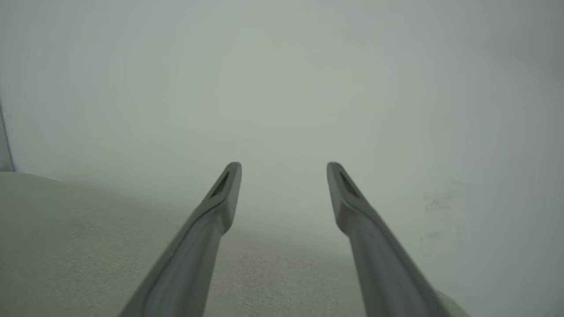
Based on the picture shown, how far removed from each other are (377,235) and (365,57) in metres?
0.48

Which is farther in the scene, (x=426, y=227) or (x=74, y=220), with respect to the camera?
(x=426, y=227)

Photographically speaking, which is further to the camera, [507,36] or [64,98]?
[64,98]

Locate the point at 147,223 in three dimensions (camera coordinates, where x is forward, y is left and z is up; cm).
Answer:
(41.4, 26.0, -13.3)

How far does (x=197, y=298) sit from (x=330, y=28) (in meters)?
0.53

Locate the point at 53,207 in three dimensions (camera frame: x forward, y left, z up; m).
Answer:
(0.401, 0.445, -0.104)

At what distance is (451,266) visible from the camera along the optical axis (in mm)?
539

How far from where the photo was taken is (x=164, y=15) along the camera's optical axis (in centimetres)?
51.6

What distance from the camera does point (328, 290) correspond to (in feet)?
1.11

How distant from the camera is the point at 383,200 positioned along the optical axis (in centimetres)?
52.9

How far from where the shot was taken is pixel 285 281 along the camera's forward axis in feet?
1.10

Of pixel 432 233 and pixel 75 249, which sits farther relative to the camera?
pixel 432 233

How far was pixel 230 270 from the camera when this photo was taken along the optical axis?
338 millimetres

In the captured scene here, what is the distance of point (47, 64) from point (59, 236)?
602mm

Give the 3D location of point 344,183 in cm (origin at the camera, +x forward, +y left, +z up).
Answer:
(9.1, -2.7, -1.2)

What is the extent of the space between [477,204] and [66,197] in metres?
0.93

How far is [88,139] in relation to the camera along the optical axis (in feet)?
2.13

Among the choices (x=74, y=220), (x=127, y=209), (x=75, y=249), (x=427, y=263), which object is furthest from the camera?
(x=427, y=263)

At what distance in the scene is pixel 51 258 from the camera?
0.949 ft

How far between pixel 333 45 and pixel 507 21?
0.35m

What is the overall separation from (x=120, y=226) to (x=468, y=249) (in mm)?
790

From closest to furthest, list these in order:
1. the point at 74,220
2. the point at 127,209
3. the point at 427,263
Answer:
the point at 74,220, the point at 127,209, the point at 427,263

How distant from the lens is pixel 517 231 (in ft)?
1.61
